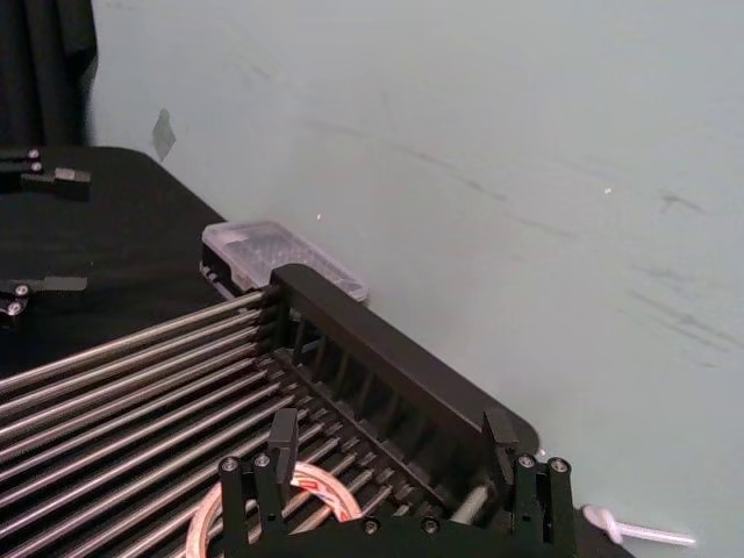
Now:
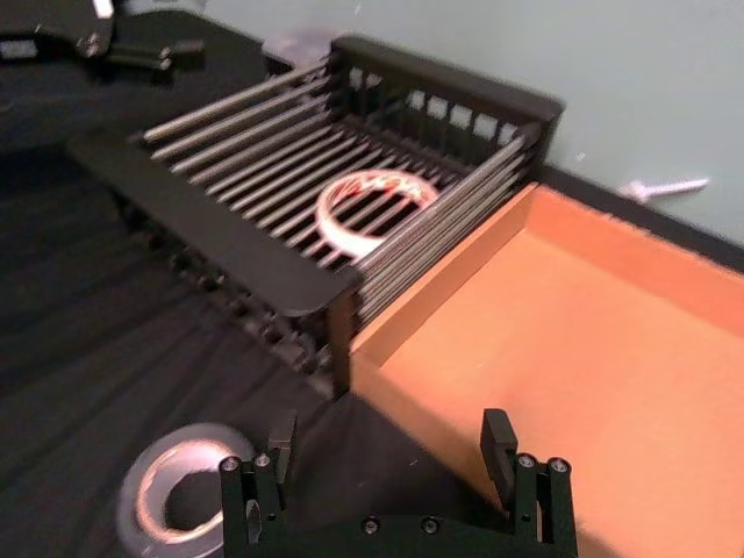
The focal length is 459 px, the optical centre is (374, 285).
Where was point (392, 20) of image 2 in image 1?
[353, 241]
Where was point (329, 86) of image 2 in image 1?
[260, 320]
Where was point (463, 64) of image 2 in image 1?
[422, 311]
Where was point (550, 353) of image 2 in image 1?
out of view
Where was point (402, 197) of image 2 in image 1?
[322, 503]
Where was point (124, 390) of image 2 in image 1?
out of view
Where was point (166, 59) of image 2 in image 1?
[19, 301]
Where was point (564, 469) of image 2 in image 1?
on the gripper
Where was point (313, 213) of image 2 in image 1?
[187, 519]
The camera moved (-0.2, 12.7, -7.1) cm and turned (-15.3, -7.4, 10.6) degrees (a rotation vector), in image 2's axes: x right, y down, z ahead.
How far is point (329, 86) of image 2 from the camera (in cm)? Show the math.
Same point in image 1: (260, 320)
Lens distortion: small
With the camera's turn undone = (260, 320) rotated by (15.3, 7.4, -10.6) degrees = (317, 212)
Parallax in y = 212 − 86 = 126 px
Pixels from centre = 212 − 285 = -73 px
Depth = (focal length × move down − pixels from centre × move ahead) ÷ parallax = (459 × 12.7 − (-73) × (-7.1)) ÷ 126 = (5829.3 − 518.3) ÷ 126 = 5311 ÷ 126 = 42.2 cm
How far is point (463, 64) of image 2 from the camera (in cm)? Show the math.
Same point in image 1: (422, 311)
Lens distortion: small
With the camera's turn undone = (422, 311) rotated by (15.3, 7.4, -10.6) degrees = (477, 171)
Parallax in y = 171 − 64 = 107 px
Pixels from centre = 171 − 285 = -114 px
Depth = (focal length × move down − pixels from centre × move ahead) ÷ parallax = (459 × 12.7 − (-114) × (-7.1)) ÷ 107 = (5829.3 − 809.4) ÷ 107 = 5019.9 ÷ 107 = 46.9 cm
